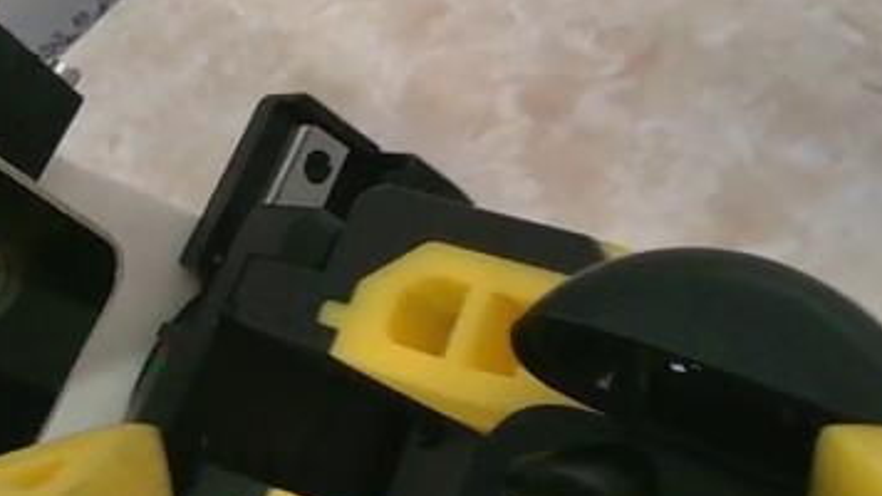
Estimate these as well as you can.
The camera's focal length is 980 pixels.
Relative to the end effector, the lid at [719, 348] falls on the right.
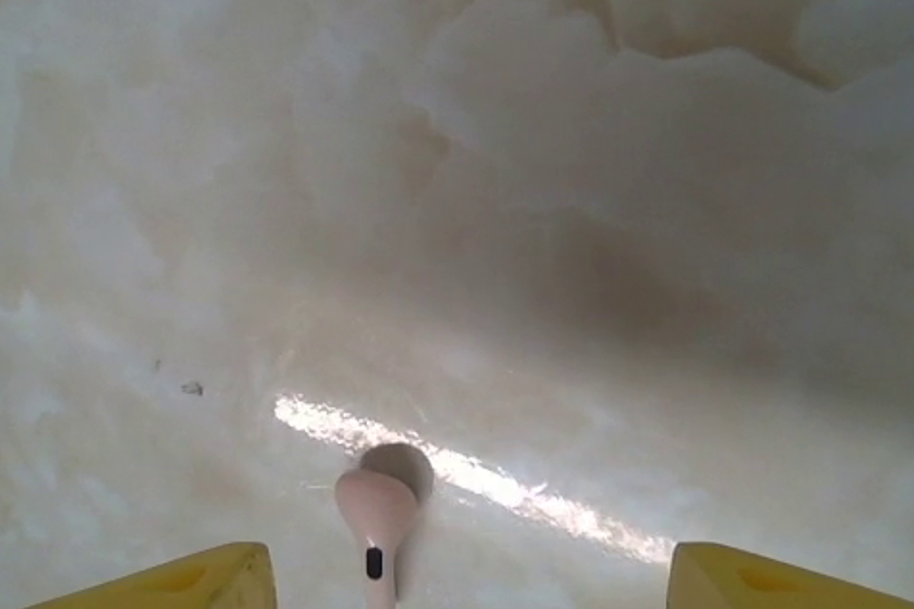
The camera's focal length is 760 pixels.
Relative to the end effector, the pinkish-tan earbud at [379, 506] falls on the left.
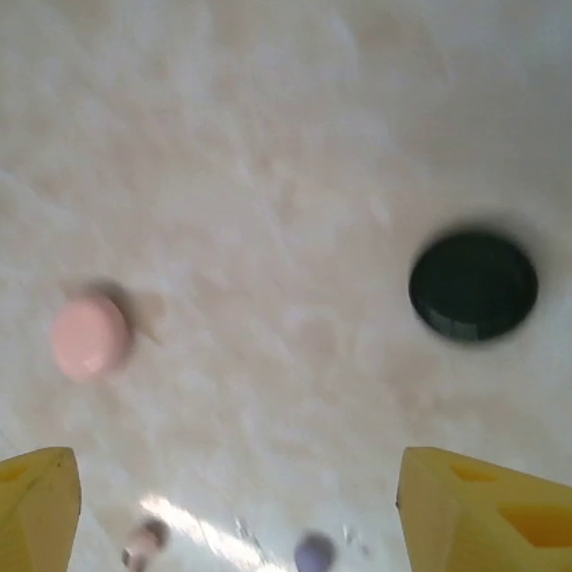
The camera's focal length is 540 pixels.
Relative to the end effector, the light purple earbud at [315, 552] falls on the right.
